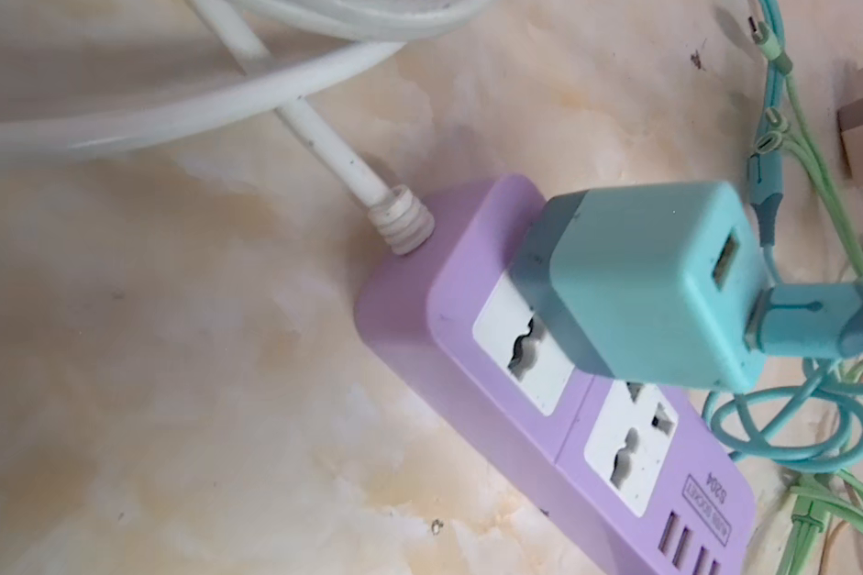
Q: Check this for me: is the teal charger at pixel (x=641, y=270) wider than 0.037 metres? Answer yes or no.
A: yes
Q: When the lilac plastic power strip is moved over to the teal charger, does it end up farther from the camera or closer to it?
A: closer
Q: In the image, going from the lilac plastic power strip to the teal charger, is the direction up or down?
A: up
